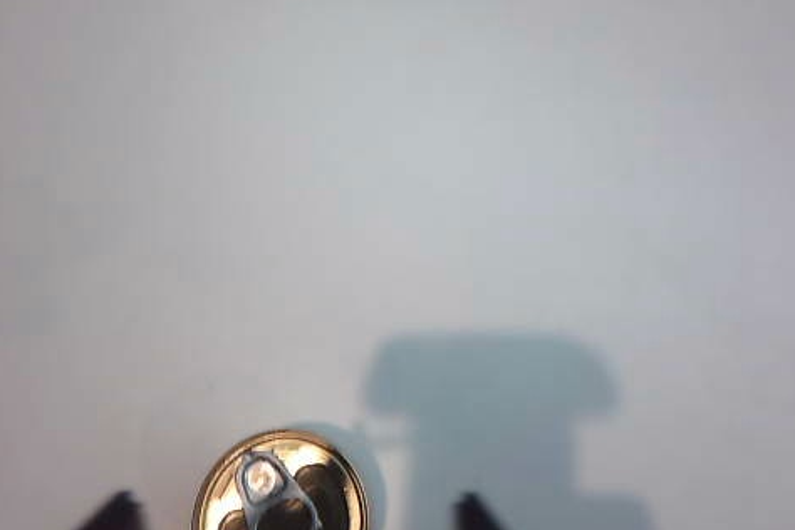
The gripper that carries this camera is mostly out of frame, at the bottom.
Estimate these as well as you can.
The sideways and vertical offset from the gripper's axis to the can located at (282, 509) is 21mm to the left and 114mm down.
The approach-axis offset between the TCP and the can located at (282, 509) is 91mm.
